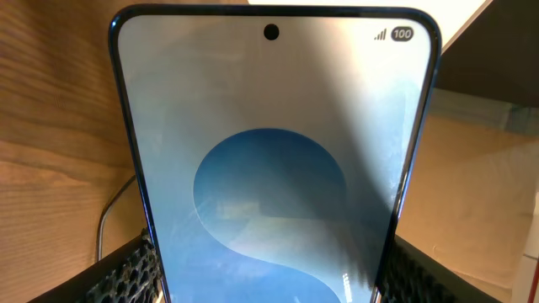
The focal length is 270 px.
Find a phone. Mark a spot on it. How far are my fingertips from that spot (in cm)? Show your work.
Where the fingertips would meet: pixel (269, 248), depth ≈ 9.5 cm
Phone: pixel (274, 93), depth ≈ 6.9 cm
Forward = object depth - fingertip depth = 6.9 - 9.5 = -2.6 cm
Right of the fingertips ≈ 0.2 cm
Down from the fingertips ≈ -4.9 cm
Total distance = √(forward² + right² + down²) = √((-2.6)² + 0.2² + (-4.9)²) = 5.6 cm
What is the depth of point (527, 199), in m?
0.704
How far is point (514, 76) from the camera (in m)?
0.634
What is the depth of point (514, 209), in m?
0.708
